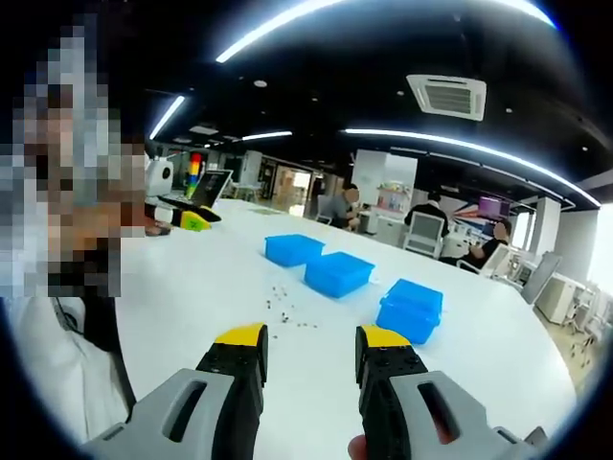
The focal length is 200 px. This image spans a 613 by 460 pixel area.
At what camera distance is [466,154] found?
2860 mm

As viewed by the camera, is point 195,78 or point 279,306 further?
point 195,78

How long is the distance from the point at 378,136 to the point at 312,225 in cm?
341.4

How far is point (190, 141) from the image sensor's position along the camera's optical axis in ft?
14.303

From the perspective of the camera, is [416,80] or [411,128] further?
[411,128]

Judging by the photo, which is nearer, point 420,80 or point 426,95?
point 420,80

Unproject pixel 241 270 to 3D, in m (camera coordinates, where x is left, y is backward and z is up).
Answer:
(0.156, -0.452, -0.084)

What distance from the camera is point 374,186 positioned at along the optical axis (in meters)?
3.937

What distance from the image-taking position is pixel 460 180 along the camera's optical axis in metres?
3.668

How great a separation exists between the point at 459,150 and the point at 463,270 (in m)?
3.536

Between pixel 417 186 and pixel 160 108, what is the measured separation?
19.581 ft

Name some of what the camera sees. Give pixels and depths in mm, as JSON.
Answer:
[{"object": "resistors", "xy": [285, 316], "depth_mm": 315}]

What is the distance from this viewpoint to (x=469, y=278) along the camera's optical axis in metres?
0.646

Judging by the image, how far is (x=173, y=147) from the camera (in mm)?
4307

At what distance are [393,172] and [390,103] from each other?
166.9 centimetres

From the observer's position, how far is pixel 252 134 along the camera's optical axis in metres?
4.331

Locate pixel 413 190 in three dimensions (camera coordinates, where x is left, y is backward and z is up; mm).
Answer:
(-2229, -3859, 949)

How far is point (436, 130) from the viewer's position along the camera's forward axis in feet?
8.309
